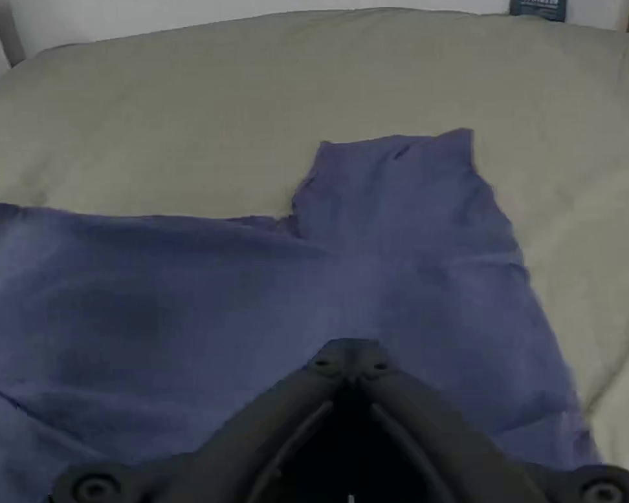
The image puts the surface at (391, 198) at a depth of thirty-two centimetres.
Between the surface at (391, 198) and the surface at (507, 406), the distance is twenty centimetres.
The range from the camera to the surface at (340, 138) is forty-one centimetres.
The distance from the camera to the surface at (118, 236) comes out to thirty centimetres.
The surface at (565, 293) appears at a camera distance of twenty-five centimetres.
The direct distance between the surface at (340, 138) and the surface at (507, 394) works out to thirty-two centimetres.
